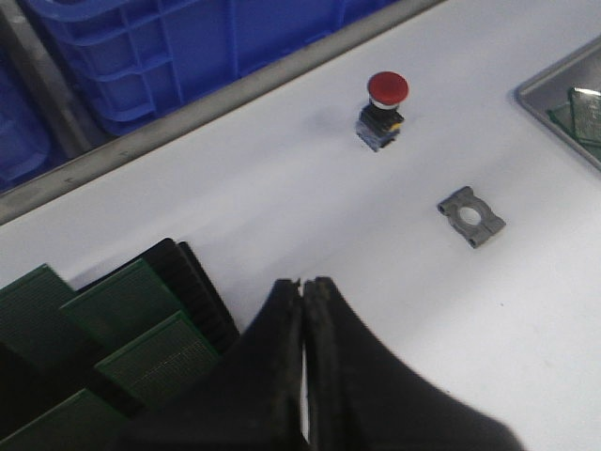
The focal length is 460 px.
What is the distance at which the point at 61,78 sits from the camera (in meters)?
0.41

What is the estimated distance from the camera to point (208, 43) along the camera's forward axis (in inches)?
15.31

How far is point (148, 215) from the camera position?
1.380 ft

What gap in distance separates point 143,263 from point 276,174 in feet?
0.60

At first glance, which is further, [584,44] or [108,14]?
[584,44]

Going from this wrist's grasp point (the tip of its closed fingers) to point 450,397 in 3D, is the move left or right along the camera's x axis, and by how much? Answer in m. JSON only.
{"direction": "right", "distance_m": 0.022}

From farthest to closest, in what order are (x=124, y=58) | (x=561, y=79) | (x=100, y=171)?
(x=561, y=79), (x=100, y=171), (x=124, y=58)

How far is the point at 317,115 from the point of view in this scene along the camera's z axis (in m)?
0.48

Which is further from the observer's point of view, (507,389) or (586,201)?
(586,201)

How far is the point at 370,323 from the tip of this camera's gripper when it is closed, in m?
0.28

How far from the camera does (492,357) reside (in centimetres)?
37.7

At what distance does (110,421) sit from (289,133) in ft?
0.96

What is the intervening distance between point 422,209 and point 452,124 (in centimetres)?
10.9

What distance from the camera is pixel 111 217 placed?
417 millimetres

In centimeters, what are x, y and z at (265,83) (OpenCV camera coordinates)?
(-3.7, -12.6, 47.5)

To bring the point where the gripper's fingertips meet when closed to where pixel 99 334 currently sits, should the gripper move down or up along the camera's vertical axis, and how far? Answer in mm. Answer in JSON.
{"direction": "down", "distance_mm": 50}

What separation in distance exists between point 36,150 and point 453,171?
37.3cm

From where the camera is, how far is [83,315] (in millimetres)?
289

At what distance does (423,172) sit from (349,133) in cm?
8.3

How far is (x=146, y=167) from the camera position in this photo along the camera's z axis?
0.44 m

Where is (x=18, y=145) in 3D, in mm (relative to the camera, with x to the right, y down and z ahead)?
(-216, -47, 356)

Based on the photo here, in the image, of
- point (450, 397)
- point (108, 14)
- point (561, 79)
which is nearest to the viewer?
point (450, 397)

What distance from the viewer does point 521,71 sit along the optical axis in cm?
52.2

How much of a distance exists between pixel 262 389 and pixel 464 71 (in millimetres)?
519

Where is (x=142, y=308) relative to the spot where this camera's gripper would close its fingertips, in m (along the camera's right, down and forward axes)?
(-0.107, 0.036, 0.198)

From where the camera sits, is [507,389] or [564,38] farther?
[564,38]

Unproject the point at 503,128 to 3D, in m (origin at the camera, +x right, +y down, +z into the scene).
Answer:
(0.211, -0.082, 0.486)
